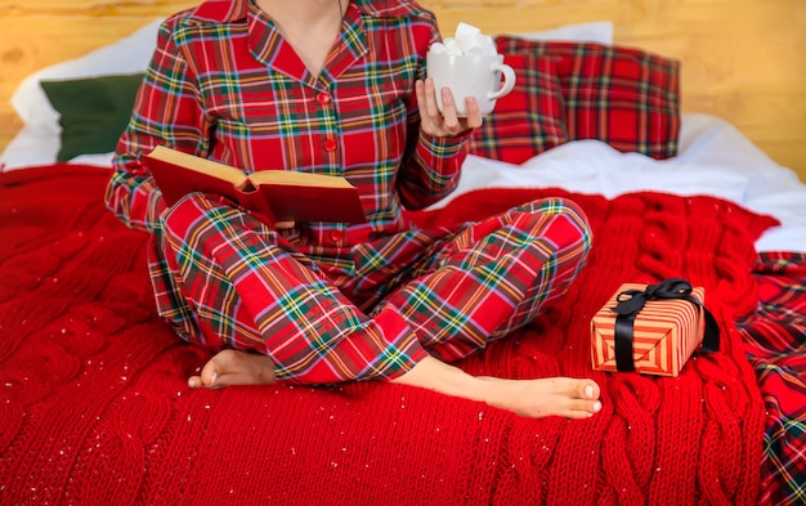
Q: Not the length, the width: how wide is the black ribbon bow on gift? [m]
A: 0.11 metres.
Q: What is the longest dimension of the red hardcover book? [m]
A: 0.27 metres.
Q: How much does the white ceramic mug measure along its longest side? [m]
A: 0.11 metres.
Q: The striped gift box — depth? [m]
A: 1.97 metres.
Q: Quick check: width of the striped gift box? [m]
A: 0.11 metres.
Q: Between the black ribbon bow on gift and the green pillow near (92, 111), which is at greater depth?
A: The green pillow.
Q: What's the camera's distance to the white ceramic mug? [m]
A: 1.98 metres.
